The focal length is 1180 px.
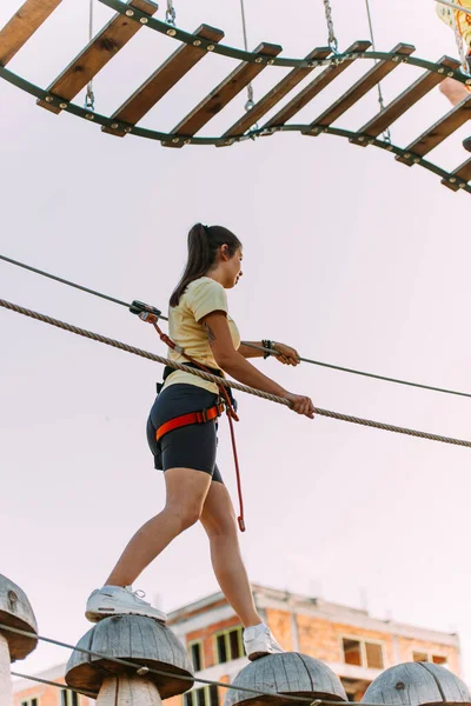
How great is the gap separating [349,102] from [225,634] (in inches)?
1240

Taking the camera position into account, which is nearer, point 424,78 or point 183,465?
point 183,465

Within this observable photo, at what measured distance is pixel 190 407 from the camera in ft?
15.9

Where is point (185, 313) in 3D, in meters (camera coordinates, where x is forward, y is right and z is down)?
(5.05, -0.21, -0.17)

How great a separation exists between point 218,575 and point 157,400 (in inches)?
30.7

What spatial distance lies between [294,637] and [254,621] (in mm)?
33074

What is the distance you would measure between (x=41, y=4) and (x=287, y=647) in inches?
1315

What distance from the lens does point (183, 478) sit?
4.75m

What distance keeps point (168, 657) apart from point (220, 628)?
3378 centimetres

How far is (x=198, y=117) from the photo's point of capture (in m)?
6.59

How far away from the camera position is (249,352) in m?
5.58

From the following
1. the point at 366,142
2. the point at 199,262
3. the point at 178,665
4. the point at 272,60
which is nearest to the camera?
the point at 178,665

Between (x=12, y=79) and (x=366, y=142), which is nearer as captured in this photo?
(x=12, y=79)

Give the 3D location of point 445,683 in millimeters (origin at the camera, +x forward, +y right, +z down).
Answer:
(4695, 836, 1313)

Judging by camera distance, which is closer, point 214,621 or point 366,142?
point 366,142

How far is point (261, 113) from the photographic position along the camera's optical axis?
680 cm

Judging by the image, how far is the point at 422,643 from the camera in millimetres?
41250

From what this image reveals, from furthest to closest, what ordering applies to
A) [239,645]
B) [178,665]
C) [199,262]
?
[239,645]
[199,262]
[178,665]

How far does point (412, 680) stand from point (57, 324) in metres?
2.02

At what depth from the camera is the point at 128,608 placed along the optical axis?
436cm

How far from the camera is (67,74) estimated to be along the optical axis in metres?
5.93

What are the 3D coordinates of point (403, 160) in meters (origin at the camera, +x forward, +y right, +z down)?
(7.69, 1.09, -1.25)

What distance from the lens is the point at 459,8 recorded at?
565cm
